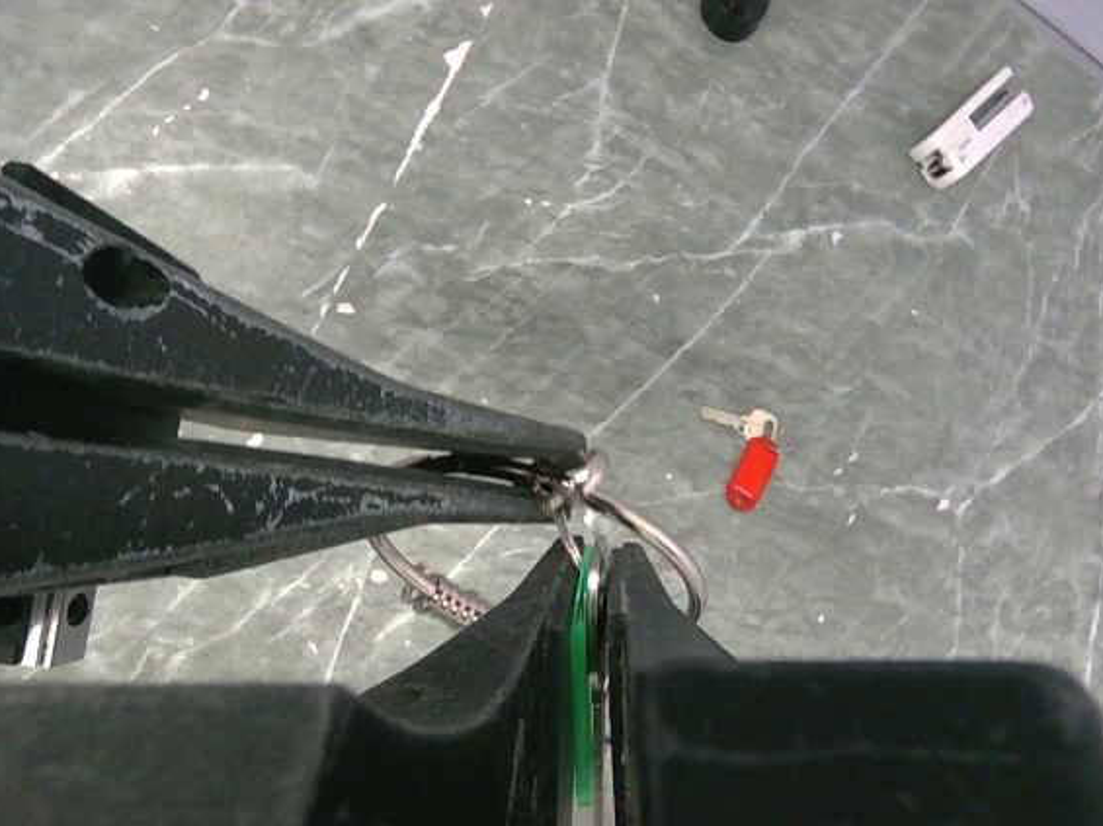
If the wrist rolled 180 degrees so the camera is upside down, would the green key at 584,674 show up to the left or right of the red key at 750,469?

right

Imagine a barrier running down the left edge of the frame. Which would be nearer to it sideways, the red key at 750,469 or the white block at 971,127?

the red key

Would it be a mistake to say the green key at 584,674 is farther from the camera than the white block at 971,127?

yes

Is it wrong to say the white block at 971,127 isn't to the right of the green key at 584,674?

yes

